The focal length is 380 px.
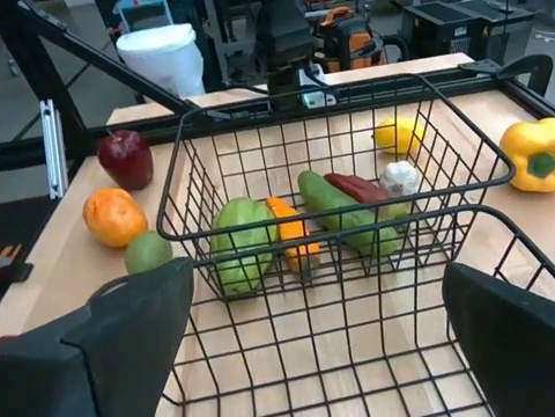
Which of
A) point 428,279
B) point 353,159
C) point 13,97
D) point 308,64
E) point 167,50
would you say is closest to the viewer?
point 428,279

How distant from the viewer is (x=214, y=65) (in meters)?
2.547

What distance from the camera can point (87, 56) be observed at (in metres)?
0.557

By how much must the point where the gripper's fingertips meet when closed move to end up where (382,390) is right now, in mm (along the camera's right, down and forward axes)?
(68, 124, 181)

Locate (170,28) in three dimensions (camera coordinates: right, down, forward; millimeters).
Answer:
(-644, -1085, 2282)

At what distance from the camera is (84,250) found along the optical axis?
46.8 cm

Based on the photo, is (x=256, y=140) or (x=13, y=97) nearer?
(x=256, y=140)

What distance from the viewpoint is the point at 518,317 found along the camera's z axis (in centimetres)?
7.6

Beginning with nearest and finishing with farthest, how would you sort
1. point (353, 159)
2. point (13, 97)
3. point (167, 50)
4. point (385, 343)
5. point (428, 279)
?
1. point (385, 343)
2. point (428, 279)
3. point (353, 159)
4. point (167, 50)
5. point (13, 97)

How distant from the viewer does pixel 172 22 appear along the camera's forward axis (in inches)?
94.47

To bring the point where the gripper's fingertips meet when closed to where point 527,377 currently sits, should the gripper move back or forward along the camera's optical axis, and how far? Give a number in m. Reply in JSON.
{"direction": "back", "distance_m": 0.035}

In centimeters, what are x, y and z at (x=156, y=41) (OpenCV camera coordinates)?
(-68.6, -95.1, 215.5)

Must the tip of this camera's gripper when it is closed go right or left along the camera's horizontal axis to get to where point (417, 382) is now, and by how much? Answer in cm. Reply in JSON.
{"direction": "right", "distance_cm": 9.7}

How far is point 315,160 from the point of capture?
1.684 ft

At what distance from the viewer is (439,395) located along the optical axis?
0.280 meters

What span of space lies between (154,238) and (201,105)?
40.6cm

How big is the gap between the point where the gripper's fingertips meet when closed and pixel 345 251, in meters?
0.302

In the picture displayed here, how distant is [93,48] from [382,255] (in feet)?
1.645

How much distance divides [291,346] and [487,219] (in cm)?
25.8

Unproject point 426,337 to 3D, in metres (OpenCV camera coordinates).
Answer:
(0.128, 0.111, 0.318)

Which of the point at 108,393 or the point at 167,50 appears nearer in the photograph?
the point at 108,393

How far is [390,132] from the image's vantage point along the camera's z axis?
0.508m

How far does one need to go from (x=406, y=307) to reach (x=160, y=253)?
0.828 feet

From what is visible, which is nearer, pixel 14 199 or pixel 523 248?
pixel 523 248

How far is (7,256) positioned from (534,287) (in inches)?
83.54

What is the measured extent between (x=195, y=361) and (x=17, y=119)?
324.9cm

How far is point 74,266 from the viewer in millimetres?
449
